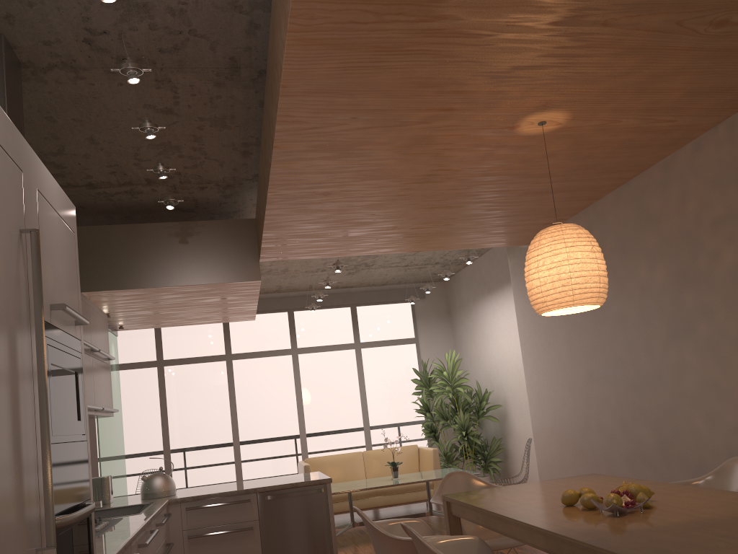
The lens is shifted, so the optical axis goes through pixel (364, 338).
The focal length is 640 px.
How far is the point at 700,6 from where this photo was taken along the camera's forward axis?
2.51 meters

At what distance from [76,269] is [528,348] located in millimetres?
4811

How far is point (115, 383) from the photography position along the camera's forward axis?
7.05 meters

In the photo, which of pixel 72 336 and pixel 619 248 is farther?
pixel 619 248

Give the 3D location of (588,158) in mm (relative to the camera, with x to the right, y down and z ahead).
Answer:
(1424, -1145, 4040)

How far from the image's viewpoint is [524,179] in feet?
14.1

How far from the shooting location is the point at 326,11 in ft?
7.49

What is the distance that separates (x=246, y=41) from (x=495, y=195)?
2.03 m

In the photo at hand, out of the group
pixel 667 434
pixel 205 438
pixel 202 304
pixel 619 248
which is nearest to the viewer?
pixel 667 434

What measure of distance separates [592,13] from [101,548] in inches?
118

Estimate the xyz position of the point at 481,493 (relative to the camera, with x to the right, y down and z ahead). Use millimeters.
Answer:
(691, 913, 3768)

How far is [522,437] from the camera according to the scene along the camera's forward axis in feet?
27.3

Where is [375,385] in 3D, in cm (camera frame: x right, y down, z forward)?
(17, 75, 1023)

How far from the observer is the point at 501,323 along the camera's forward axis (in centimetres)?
867

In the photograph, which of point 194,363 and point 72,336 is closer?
point 72,336

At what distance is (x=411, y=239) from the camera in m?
5.52

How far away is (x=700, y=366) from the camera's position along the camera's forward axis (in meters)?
4.03

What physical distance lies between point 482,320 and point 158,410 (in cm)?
501

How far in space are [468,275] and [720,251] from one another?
234 inches

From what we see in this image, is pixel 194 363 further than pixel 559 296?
Yes

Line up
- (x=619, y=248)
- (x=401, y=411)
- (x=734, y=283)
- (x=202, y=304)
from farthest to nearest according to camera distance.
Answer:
(x=401, y=411)
(x=202, y=304)
(x=619, y=248)
(x=734, y=283)

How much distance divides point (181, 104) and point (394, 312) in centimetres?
675

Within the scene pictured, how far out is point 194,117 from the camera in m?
4.18
